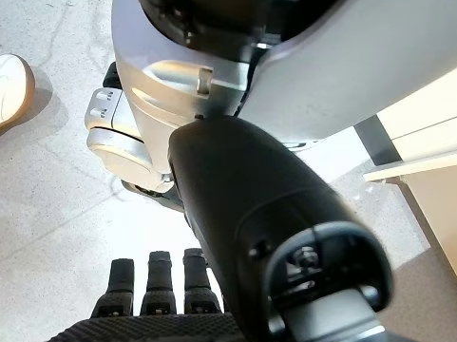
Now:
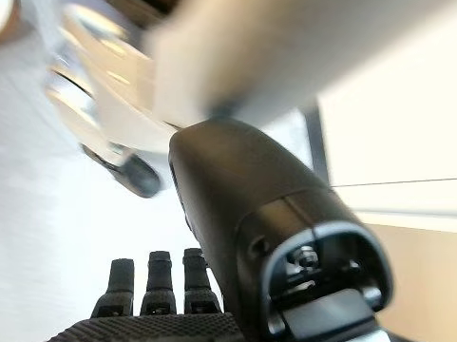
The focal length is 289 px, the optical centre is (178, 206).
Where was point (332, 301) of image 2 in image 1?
on the gripper
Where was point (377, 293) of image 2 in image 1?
on the gripper
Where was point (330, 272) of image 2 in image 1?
on the gripper
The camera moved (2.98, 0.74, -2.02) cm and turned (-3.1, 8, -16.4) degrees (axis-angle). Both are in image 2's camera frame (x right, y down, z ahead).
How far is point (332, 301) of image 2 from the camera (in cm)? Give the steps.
Match in image 1: it moves with the camera, so can't triangulate
Depth by eye ≈ 5.4 cm
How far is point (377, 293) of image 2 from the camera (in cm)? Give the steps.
Match in image 1: it moves with the camera, so can't triangulate
Depth by eye ≈ 5.5 cm
